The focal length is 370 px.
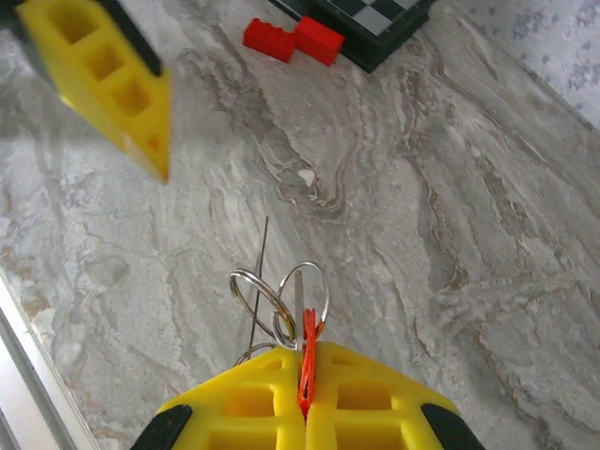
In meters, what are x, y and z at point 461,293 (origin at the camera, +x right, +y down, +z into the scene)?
(0.171, 0.073, 0.389)

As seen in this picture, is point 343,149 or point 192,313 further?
point 343,149

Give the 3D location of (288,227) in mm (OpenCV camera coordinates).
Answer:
(-14, 2, 382)

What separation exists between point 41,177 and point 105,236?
9.0 cm

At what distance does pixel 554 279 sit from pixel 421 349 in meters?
0.195

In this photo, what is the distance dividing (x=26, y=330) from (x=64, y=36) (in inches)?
11.11

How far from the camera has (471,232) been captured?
0.423m

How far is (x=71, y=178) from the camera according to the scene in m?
0.358

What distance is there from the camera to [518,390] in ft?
1.176

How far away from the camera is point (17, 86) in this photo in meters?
0.387

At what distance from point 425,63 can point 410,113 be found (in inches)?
4.19

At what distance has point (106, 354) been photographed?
0.303m

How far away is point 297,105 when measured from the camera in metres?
0.450

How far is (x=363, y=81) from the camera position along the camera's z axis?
48.9cm

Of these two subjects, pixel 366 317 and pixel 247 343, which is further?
pixel 366 317

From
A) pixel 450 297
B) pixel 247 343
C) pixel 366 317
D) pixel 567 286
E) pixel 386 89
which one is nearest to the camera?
pixel 247 343

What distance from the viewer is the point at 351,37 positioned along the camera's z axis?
47.6 centimetres

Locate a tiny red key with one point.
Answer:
(307, 342)
